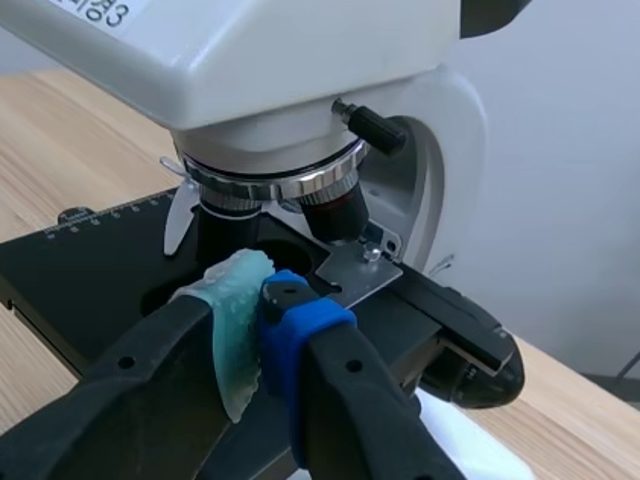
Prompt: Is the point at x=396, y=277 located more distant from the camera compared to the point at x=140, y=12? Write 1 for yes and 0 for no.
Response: 1

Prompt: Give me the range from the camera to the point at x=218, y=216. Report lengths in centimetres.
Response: approx. 20.4 centimetres

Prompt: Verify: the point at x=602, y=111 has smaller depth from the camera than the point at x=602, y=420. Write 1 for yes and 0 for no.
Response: 0

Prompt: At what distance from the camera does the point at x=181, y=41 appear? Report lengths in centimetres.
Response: approx. 11.6 centimetres

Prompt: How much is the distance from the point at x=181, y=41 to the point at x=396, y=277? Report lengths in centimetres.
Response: approx. 15.6 centimetres

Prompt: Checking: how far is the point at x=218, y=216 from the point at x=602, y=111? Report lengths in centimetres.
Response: approx. 111.9 centimetres

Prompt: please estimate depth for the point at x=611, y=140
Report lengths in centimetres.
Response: approx. 116.9 centimetres

